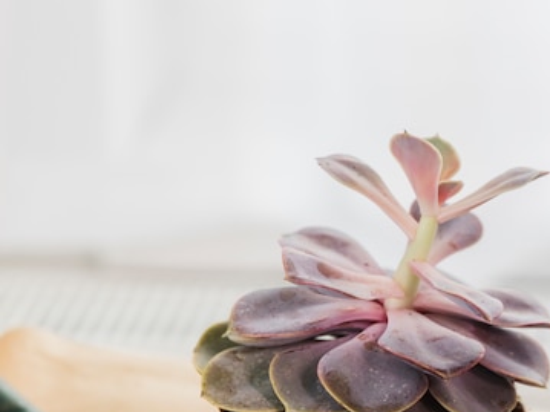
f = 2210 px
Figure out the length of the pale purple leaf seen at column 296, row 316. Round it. I'd say 5 centimetres.
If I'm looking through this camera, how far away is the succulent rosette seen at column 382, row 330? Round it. Depth: 72 centimetres.
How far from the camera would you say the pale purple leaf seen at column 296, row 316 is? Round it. I'd say 73 centimetres.
